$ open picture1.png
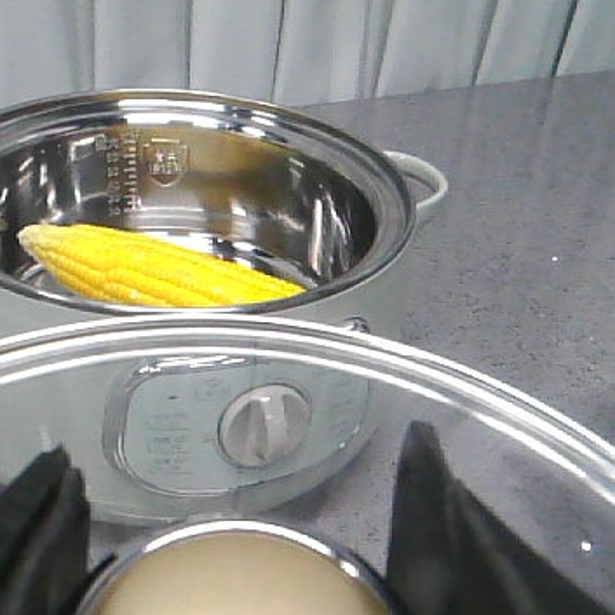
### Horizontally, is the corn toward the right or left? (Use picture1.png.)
left

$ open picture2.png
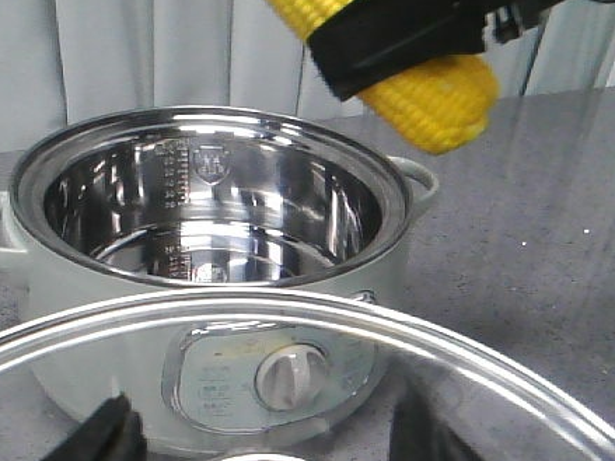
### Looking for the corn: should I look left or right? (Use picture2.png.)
right

